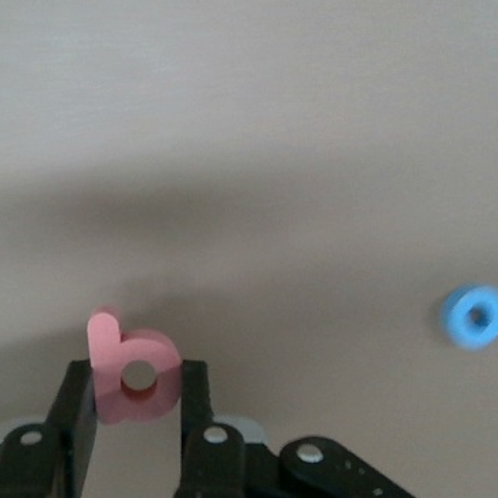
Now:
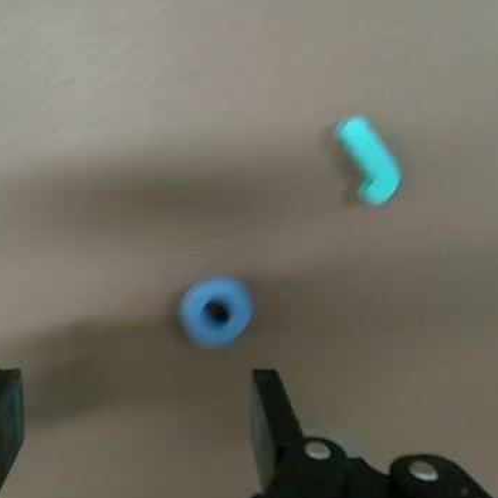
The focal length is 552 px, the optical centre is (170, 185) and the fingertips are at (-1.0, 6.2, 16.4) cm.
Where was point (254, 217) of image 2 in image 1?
out of view
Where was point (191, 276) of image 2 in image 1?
[452, 284]
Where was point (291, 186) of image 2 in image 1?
out of view
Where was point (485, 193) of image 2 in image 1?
out of view
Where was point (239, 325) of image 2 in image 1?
[495, 330]
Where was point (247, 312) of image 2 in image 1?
out of view
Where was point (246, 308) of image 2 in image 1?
out of view
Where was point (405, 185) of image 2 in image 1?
out of view
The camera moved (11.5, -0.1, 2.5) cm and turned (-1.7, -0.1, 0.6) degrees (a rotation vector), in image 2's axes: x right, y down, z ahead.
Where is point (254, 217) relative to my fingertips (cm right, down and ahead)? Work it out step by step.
In image 1: out of view, so can't triangulate
Depth by eye ~ 21.3 cm
Right of the camera = (x - centre x) * depth / focal length = (254 - 170) * 21.3 / 552 = 3.2 cm
Down from the camera = (y - centre y) * depth / focal length = (217 - 185) * 21.3 / 552 = 1.2 cm
From the fingertips = (right, down, depth) - fingertips = (3.2, 1.2, 21.3) - (-1.0, 6.2, 16.4) = (4.2, -5.0, 4.9) cm
Would the fingertips close on that exact spot? no
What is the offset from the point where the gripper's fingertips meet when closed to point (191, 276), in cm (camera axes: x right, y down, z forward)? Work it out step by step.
In image 1: (452, 284)
Lens distortion: small
With the camera's turn undone = (452, 284) rotated by (1.7, 0.1, -0.6) degrees = (453, 264)
Shift in x = 453 - 191 = 262 px
Pixels from centre = 453 - 170 = 283 px
Depth = (focal length * move right - pixels from centre * move ahead) / shift = (552 * 11.5 - 283 * 2.5) / 262 = (6348 - 707.5) / 262 = 5640.5 / 262 = 21.5 cm
Right of the camera = (x - centre x) * depth / focal length = (191 - 170) * 21.5 / 552 = 0.8 cm
Down from the camera = (y - centre y) * depth / focal length = (276 - 185) * 21.5 / 552 = 3.5 cm
From the fingertips = (right, down, depth) - fingertips = (0.8, 3.5, 21.5) - (-1.0, 6.2, 16.4) = (1.8, -2.7, 5.1) cm
Would the fingertips close on that exact spot? no
